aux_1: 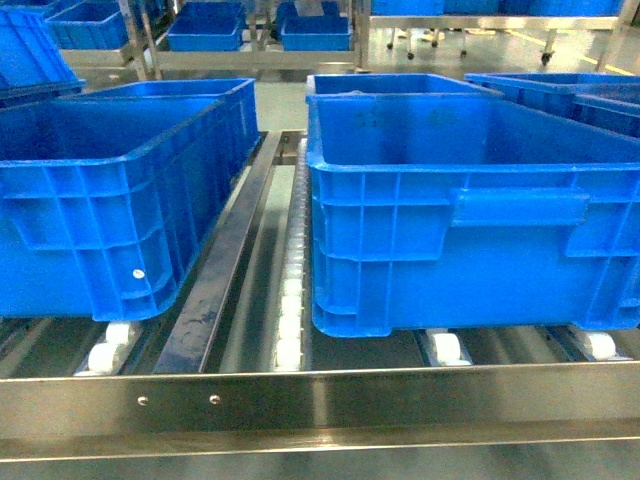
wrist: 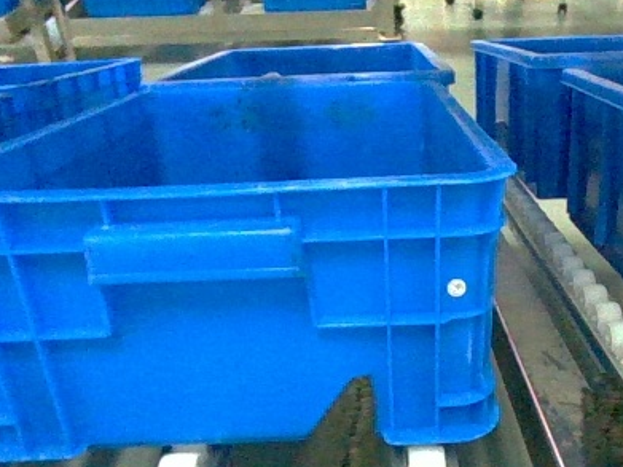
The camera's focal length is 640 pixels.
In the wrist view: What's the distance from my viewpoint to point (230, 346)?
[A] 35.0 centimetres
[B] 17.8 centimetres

A

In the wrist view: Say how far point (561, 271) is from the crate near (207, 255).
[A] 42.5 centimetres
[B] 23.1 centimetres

A

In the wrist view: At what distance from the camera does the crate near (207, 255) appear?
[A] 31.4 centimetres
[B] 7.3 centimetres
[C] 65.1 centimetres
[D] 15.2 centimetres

A

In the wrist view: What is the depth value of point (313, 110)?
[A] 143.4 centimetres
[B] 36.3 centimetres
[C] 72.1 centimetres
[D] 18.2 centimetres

C

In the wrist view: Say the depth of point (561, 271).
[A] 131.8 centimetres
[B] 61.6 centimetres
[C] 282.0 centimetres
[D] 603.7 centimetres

B

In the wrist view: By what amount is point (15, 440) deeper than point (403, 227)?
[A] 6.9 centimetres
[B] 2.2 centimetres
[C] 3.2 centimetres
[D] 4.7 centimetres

A

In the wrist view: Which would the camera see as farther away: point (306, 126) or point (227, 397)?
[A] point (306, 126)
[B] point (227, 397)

A

